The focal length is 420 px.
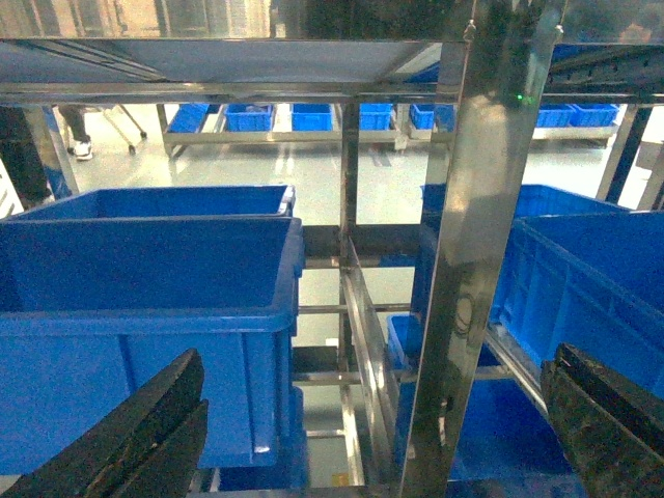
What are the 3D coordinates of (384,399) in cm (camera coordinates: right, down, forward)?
(5.4, 17.8, 53.0)

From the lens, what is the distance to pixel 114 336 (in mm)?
338

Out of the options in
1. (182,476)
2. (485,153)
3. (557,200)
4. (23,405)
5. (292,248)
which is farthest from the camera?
(557,200)

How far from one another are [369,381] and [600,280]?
31.9cm

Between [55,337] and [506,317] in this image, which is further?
[506,317]

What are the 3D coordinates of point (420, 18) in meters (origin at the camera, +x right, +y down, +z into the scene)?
(0.033, -0.101, 0.173)

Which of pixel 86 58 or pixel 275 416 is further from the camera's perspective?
pixel 275 416

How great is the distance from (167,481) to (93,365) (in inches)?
12.79

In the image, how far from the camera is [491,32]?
0.163 meters

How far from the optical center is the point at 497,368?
62.6 cm

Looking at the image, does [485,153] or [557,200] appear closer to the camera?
[485,153]

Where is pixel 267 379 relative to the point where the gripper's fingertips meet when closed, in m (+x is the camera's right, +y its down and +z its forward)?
(-0.075, 0.085, 0.275)

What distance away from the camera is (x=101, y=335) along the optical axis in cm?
33.8

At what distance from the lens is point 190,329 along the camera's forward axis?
0.334m

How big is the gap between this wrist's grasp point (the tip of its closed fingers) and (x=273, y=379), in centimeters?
29.9

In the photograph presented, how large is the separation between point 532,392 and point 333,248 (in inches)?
22.84

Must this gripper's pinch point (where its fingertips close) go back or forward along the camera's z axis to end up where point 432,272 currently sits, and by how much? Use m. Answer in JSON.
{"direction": "forward", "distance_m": 0.127}

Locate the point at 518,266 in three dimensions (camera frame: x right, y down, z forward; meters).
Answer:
(0.245, 0.009, 0.580)

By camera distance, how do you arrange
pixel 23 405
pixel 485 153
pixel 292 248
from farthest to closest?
pixel 292 248 > pixel 23 405 > pixel 485 153

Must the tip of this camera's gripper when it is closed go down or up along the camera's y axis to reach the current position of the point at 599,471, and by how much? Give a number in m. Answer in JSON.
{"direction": "down", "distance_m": 0.020}

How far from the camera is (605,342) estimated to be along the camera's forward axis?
41.4 cm

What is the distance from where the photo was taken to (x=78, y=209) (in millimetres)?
872

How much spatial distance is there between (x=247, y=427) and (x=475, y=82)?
349 mm

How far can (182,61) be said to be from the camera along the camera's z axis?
29.5 cm

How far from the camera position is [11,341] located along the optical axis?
0.341m

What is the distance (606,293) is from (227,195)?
31.34 inches
